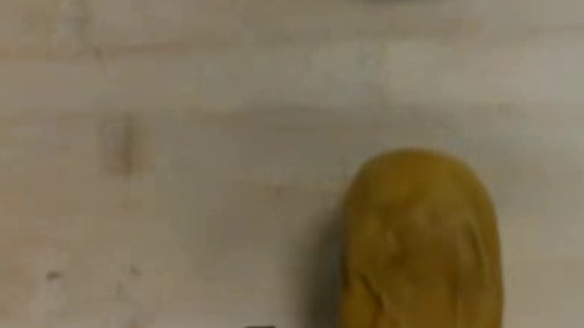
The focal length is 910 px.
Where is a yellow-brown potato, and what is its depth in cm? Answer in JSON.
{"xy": [422, 298], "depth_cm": 25.4}
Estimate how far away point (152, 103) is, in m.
0.322
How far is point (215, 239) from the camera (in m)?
0.313
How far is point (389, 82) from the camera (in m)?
0.321
